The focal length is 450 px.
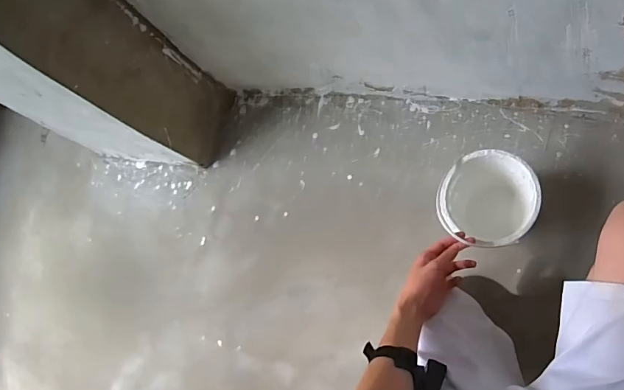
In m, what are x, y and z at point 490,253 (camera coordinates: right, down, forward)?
(0.359, 0.121, 0.864)

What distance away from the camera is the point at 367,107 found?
1080 millimetres

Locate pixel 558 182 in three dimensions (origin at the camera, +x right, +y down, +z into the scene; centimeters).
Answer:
(51.0, -2.8, 84.4)

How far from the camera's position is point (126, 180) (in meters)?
1.38

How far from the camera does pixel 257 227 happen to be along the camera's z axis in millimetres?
1116

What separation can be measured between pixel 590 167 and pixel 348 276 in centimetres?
58.7

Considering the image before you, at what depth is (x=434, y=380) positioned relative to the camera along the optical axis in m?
0.57

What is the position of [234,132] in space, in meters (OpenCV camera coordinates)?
(-0.221, -0.168, 1.245)

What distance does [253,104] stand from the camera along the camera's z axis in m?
1.24

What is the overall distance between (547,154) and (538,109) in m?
0.11

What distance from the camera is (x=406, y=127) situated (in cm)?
102.7

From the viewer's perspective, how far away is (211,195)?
3.996ft

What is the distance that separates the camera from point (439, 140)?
0.99 meters

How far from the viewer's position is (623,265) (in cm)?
35.2

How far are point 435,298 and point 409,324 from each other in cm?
8.0

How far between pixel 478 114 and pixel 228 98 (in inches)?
26.67
